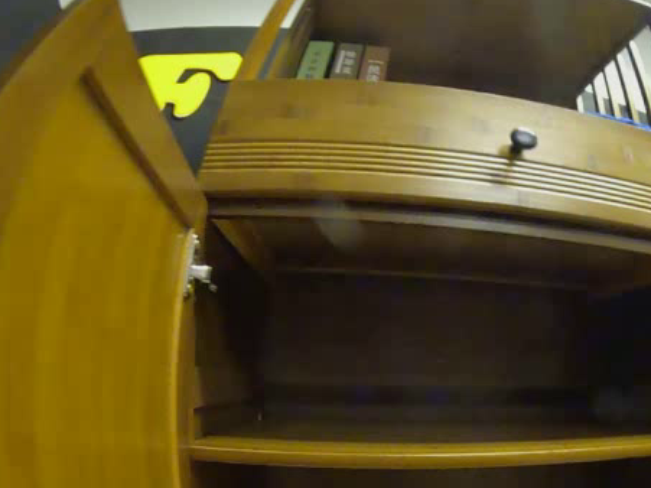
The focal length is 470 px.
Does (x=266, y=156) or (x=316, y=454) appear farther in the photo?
(x=266, y=156)

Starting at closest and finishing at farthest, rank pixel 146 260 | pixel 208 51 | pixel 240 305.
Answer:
pixel 146 260, pixel 240 305, pixel 208 51

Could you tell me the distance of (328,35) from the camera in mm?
839

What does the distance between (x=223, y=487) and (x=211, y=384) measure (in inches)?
4.88

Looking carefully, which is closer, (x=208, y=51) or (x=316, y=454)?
(x=316, y=454)

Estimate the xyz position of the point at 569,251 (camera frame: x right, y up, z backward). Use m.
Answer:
(0.248, -0.001, -0.431)

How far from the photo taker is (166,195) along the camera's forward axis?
29.5 cm

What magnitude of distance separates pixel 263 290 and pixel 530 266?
0.37 meters

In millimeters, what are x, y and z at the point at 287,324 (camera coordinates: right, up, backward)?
(-60, -137, -707)

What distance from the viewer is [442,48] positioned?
0.84 m

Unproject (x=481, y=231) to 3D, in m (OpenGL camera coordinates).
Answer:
(0.138, 0.015, -0.400)

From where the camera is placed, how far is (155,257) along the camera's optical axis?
0.29 meters

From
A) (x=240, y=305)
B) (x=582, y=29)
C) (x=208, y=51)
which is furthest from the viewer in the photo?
(x=208, y=51)

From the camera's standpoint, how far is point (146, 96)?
0.23 m

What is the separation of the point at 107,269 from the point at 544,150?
15.29 inches

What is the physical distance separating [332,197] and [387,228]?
0.217ft

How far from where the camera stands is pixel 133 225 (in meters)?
0.26

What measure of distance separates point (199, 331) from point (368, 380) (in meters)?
0.37

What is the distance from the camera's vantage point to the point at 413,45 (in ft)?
2.76

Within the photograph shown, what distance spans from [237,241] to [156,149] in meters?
0.24

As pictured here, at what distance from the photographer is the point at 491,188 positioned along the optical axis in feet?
1.30

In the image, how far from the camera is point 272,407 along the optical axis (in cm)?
66.9
